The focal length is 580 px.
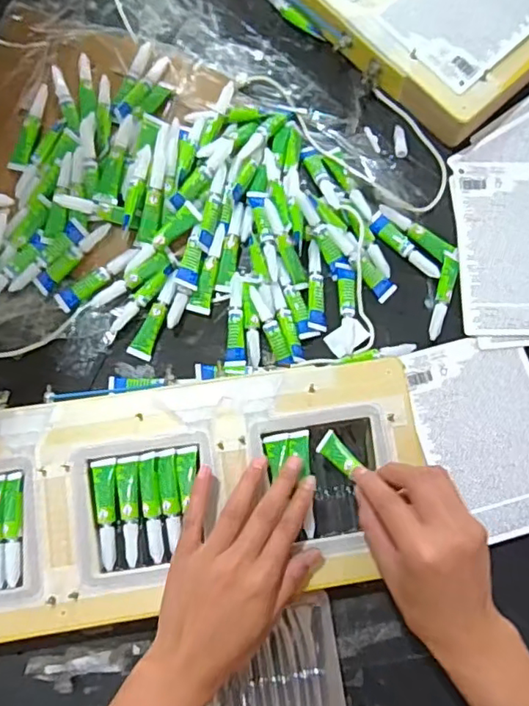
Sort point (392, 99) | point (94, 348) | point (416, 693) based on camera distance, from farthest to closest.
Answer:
1. point (392, 99)
2. point (94, 348)
3. point (416, 693)

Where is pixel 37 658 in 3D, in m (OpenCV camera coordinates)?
(-0.174, 0.238, 0.441)

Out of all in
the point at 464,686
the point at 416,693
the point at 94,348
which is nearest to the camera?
the point at 464,686

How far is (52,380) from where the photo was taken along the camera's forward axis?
506 millimetres

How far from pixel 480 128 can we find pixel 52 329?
0.435 m

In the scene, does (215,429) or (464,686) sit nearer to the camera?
(464,686)

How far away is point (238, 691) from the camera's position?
42.3 cm

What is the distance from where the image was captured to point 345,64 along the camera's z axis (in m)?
0.586

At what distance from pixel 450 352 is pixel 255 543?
0.238 metres

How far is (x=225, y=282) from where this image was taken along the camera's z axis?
522 mm

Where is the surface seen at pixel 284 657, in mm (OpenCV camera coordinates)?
(16, 236, 431)

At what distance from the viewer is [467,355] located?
19.47 inches

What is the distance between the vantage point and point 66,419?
454mm

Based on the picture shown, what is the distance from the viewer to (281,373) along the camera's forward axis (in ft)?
1.532

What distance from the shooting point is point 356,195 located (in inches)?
21.15

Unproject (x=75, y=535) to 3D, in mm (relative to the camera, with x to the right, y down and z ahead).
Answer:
(-141, 138, 433)

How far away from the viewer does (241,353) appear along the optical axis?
50.0 cm

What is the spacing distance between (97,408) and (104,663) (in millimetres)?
197

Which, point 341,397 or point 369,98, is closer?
point 341,397

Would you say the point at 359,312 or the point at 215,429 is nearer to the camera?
the point at 215,429

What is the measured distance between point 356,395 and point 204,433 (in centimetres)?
12.4

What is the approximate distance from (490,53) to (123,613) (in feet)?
1.859

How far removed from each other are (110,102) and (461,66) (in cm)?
32.0
